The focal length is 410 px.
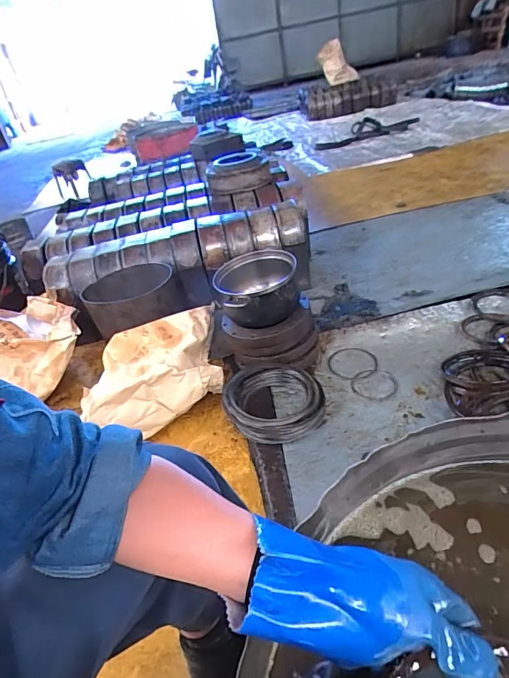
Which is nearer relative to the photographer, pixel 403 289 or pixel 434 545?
pixel 434 545

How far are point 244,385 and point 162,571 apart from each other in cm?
67.8

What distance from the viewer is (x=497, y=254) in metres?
1.570

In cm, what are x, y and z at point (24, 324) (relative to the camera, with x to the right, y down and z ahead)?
(-70.9, -4.5, 127.8)

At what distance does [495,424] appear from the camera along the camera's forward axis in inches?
18.46

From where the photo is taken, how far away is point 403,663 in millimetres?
322

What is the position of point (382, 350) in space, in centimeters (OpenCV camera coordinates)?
(34.8, 3.2, 112.8)

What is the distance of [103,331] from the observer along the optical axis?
4.179ft

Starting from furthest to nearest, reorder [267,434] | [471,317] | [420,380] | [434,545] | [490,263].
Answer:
[490,263] > [471,317] > [420,380] > [267,434] > [434,545]

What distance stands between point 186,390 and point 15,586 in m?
0.676

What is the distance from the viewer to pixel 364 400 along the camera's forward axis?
0.985 meters

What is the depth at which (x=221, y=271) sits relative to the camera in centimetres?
111.9

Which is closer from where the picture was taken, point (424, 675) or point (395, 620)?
point (395, 620)

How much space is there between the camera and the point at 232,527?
1.043ft

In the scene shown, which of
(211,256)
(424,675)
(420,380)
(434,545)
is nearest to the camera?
(424,675)

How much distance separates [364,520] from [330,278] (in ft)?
3.812

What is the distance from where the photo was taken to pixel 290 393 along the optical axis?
1025 mm

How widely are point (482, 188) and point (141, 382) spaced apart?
2332 mm

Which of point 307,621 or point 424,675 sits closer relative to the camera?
point 307,621

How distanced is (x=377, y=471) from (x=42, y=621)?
0.352m

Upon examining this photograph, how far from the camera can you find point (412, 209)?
2.067m

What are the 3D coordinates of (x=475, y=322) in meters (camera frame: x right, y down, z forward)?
(0.617, -0.047, 1.156)

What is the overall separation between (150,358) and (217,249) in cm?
51.9
